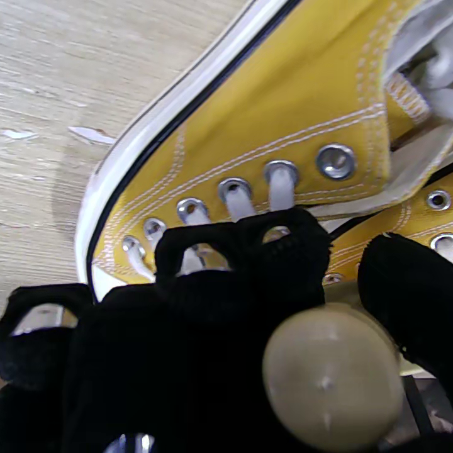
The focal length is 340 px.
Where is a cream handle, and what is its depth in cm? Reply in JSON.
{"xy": [331, 375], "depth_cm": 7.4}
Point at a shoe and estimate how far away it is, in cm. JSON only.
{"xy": [262, 144], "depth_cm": 10.2}
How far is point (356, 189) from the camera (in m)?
0.098
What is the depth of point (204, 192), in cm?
11.8
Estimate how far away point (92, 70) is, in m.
0.130
